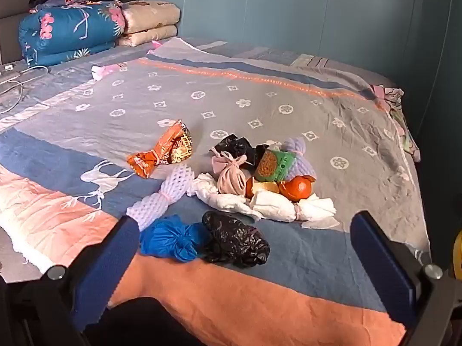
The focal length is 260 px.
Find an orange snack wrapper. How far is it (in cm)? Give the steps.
Position in the image: (163, 154)
Opposite edges: (135, 173), (190, 134)
Size in the image = √((190 − 135)² + (173 − 134)²) = 67 px
Real size ≈ 13.3 cm
Depth = focal length × real size ÷ size in the image = 260 × 13.3 ÷ 67 = 51.6 cm
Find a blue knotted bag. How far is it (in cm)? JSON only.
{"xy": [171, 239], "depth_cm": 31.1}
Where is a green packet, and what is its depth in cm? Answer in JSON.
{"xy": [275, 164], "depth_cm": 47.1}
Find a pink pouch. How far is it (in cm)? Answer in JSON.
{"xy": [229, 175], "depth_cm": 43.8}
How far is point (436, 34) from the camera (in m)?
1.32
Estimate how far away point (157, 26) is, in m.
1.82
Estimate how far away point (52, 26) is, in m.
1.01
